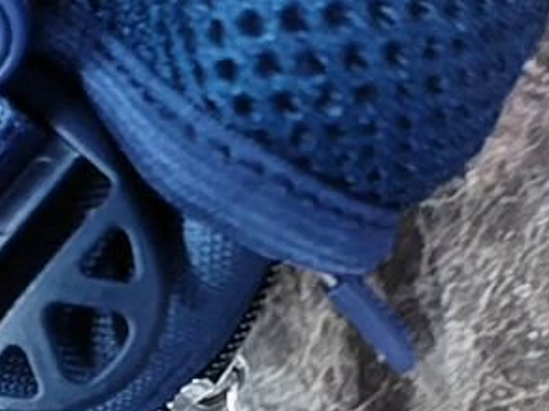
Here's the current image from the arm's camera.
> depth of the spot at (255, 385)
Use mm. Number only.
120
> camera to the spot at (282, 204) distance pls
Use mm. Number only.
69
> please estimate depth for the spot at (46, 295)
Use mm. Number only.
65
